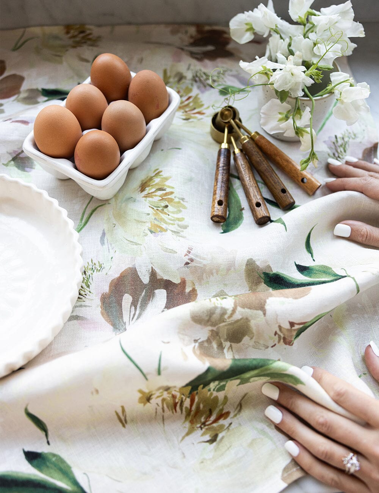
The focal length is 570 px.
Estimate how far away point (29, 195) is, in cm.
58.0
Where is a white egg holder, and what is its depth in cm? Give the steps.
Pixel: (126, 157)
Edge pixels: (53, 175), (173, 119)
Span in pixels = sqrt((173 - 53)**2 + (175 - 119)**2) = 132 px
Physical span ~ 13.9 cm
Distance from the camera = focal length * physical span / span in pixels = 570 * 13.9 / 132 = 60.0 cm
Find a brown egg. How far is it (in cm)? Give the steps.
Pixel: (57, 131)
Edge pixels: (50, 105), (63, 157)
Span in pixels = sqrt((63 - 50)**2 + (157 - 105)**2) = 54 px
Physical span ~ 5.5 cm
Distance from the camera = focal length * physical span / span in pixels = 570 * 5.5 / 54 = 58.1 cm
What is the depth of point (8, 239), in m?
0.575
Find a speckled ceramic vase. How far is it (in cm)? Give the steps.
Pixel: (305, 102)
Edge pixels: (260, 106), (332, 94)
Span in pixels = sqrt((332 - 260)**2 + (106 - 94)**2) = 73 px
Physical span ~ 8.4 cm
Distance from the camera = focal length * physical span / span in pixels = 570 * 8.4 / 73 = 65.6 cm
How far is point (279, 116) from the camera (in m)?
0.626
